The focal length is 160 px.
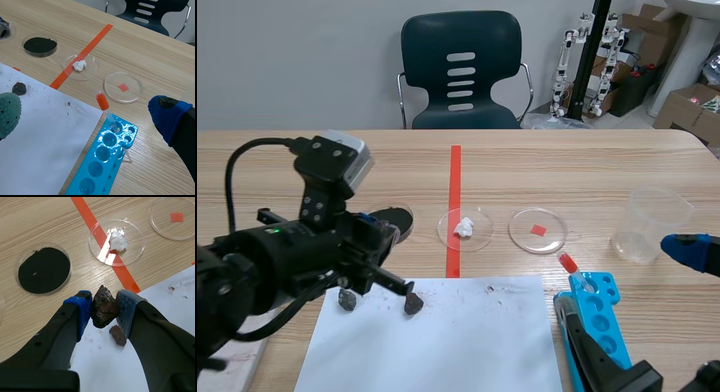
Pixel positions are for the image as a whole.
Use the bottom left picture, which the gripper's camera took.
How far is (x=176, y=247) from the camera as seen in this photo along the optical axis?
26.8 centimetres

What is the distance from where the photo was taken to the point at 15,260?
0.840ft

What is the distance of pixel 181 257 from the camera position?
263 millimetres

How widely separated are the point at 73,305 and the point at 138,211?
0.250 m

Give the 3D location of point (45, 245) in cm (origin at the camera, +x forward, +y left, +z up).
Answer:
(26.5, 8.8, 8.3)

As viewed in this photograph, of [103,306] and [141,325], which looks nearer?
[141,325]

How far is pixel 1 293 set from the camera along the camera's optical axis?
0.784 ft

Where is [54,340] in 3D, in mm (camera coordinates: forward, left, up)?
(79, 22, -23)

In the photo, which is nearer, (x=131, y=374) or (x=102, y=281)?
(x=131, y=374)

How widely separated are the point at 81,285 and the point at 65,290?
0.026m

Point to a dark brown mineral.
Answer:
(104, 306)

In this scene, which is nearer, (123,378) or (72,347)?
(72,347)

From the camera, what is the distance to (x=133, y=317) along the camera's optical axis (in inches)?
4.77

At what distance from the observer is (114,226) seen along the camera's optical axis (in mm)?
278

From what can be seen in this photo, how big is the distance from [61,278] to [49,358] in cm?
18.3

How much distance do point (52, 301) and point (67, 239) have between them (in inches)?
4.34

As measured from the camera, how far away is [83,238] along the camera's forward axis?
0.888 ft

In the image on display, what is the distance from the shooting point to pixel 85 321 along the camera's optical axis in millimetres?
135
